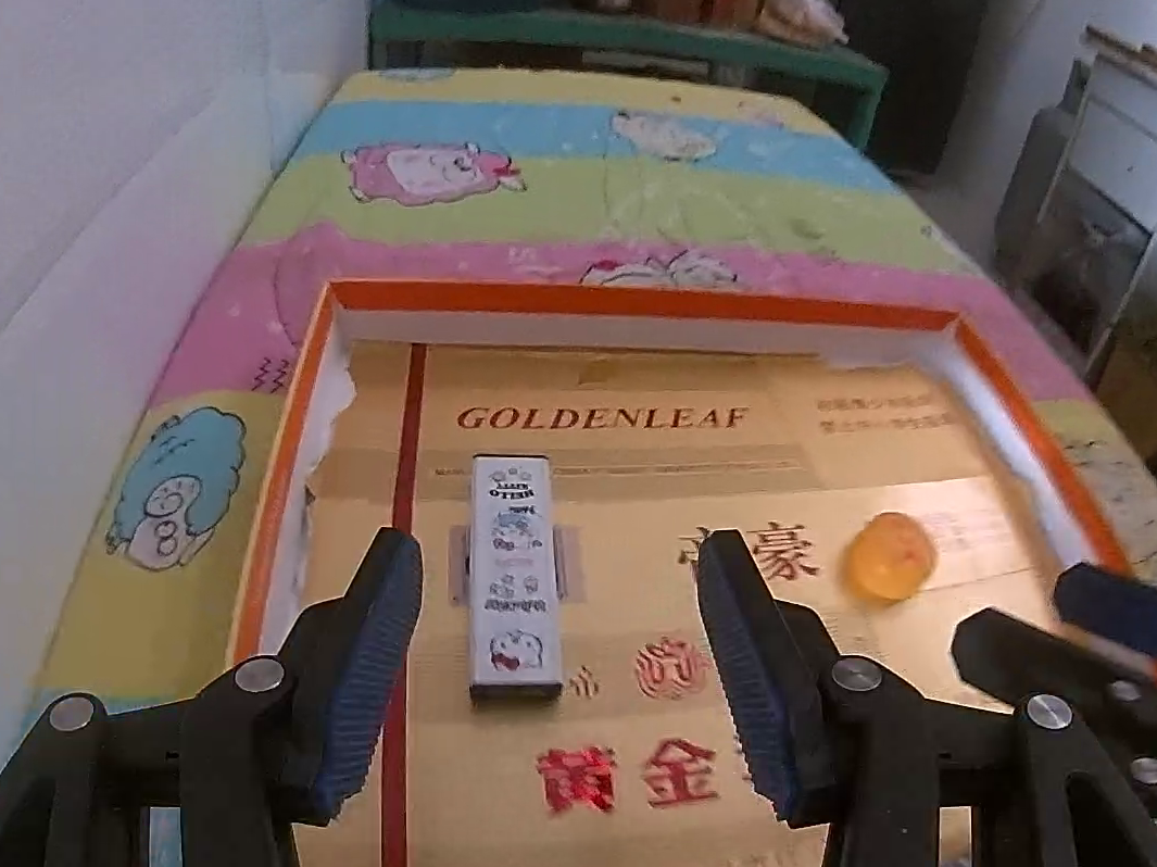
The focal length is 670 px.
Operator: When the orange-rimmed tray at 643,303 is the comparison point, does the narrow white Hello Kitty box at 515,578 sit closer to the camera or farther from it?
Robot: closer
Operator: As seen in the frame, should the narrow white Hello Kitty box at 515,578 be carried up or down to reach the orange-rimmed tray at 643,303?
Robot: up
Operator: Is the narrow white Hello Kitty box at 515,578 narrow enough to fit between the fingers when they open to 0.6 inches? Return a boolean.
Robot: False
